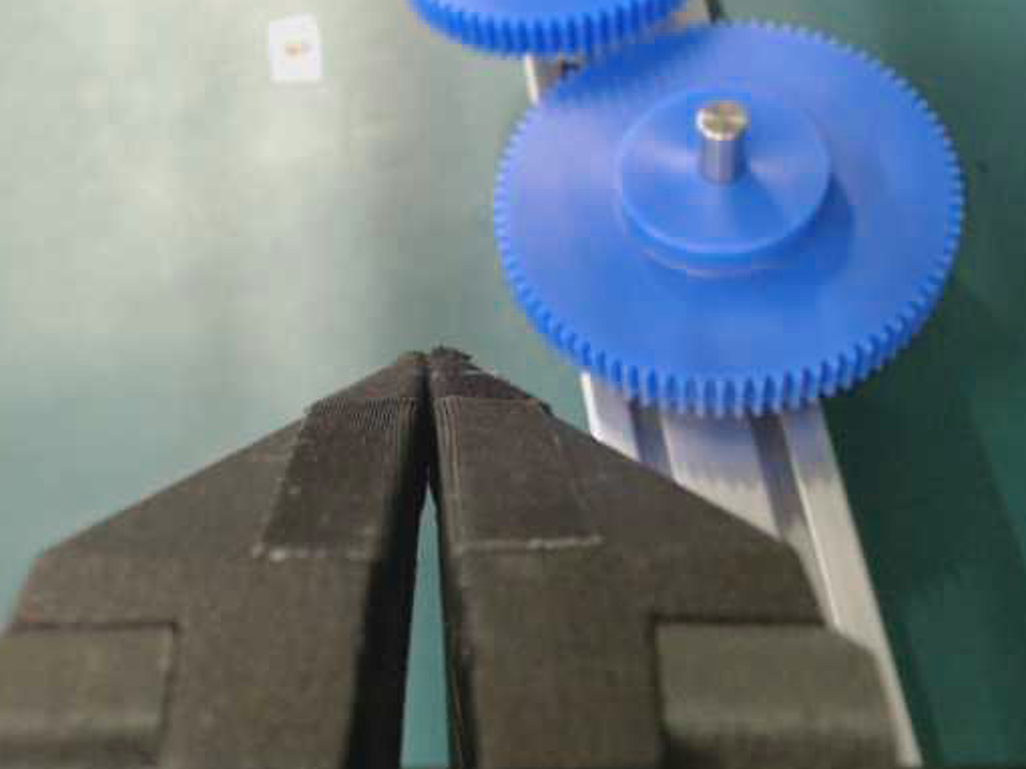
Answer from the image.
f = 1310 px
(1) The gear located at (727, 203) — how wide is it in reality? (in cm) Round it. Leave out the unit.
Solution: 12
